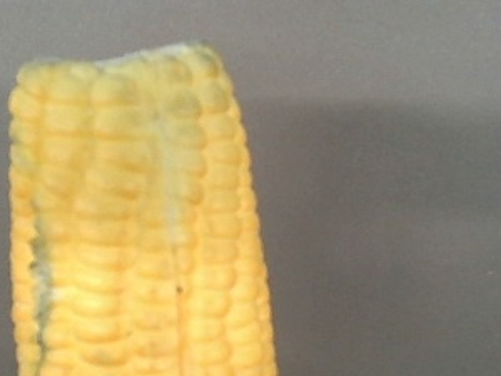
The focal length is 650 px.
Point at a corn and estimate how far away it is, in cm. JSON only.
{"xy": [144, 328], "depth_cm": 10.9}
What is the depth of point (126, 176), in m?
0.105
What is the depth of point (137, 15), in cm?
19.7
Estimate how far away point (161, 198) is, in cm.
10.7
